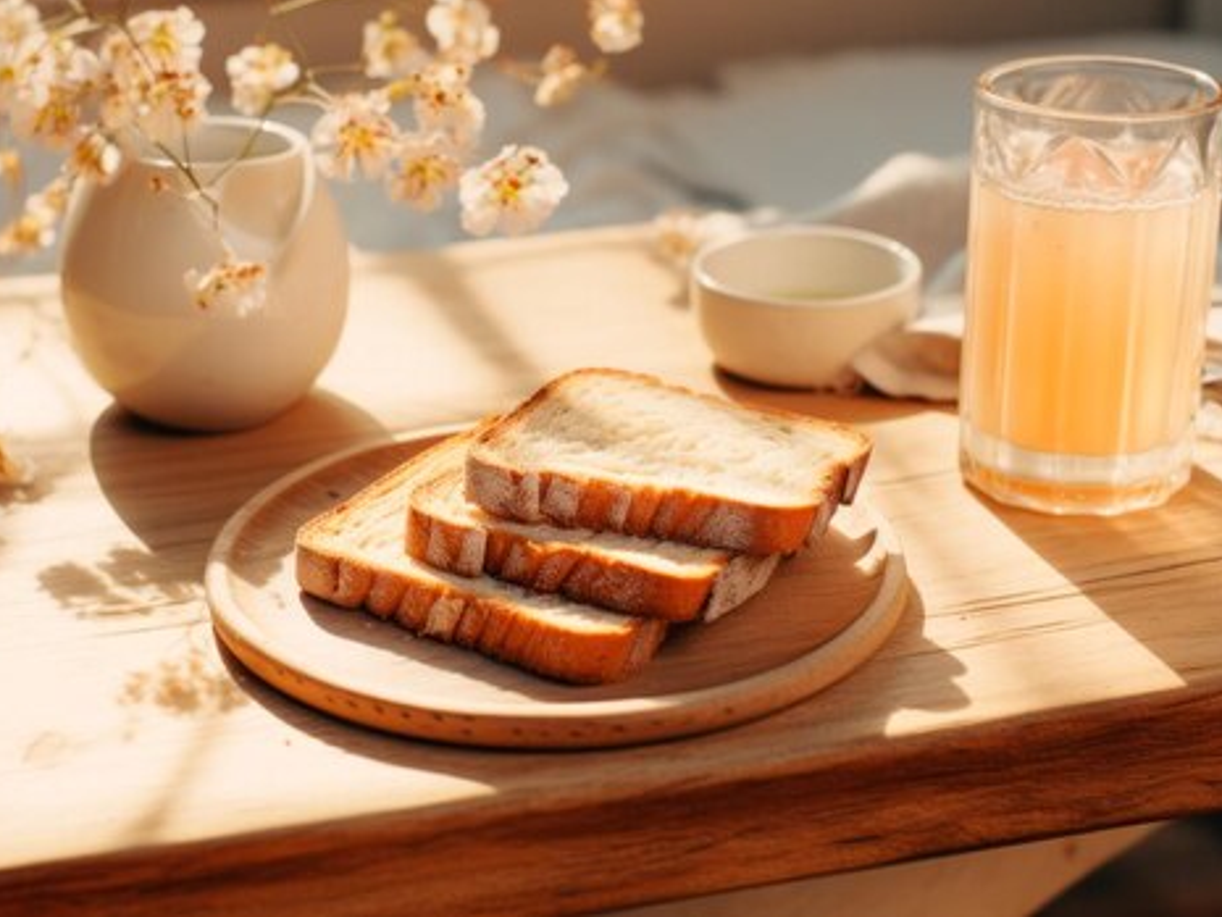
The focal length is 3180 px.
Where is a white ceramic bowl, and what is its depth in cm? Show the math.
Position in the image: (802, 300)
Opposite edges: (697, 316), (921, 279)
Span in the image = sqrt((921 - 697)**2 + (316 - 279)**2) = 227 px
Real span ~ 8.6 cm
Distance = focal length * real span / span in the image = 3180 * 8.6 / 227 = 120.5 cm
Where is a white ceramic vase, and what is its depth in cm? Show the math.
Position in the image: (180, 240)
Opposite edges: (132, 411), (293, 130)
Span in the image = sqrt((293 - 132)**2 + (411 - 130)**2) = 324 px
Real span ~ 11.5 cm
Distance = focal length * real span / span in the image = 3180 * 11.5 / 324 = 112.9 cm
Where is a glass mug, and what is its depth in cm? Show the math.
Position in the image: (1097, 279)
Opposite edges: (1076, 511), (1123, 59)
Span in the image = sqrt((1123 - 1076)**2 + (511 - 59)**2) = 454 px
Real span ~ 15.3 cm
Distance = focal length * real span / span in the image = 3180 * 15.3 / 454 = 107.2 cm
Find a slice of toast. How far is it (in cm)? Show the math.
Position in the image: (666, 463)
Opposite edges: (471, 447), (855, 479)
Span in the image = sqrt((855 - 471)**2 + (479 - 447)**2) = 385 px
Real span ~ 12.4 cm
Distance = focal length * real span / span in the image = 3180 * 12.4 / 385 = 102.4 cm
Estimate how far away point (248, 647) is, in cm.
98.1
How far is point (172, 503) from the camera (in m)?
1.107
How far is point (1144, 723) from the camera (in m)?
0.975
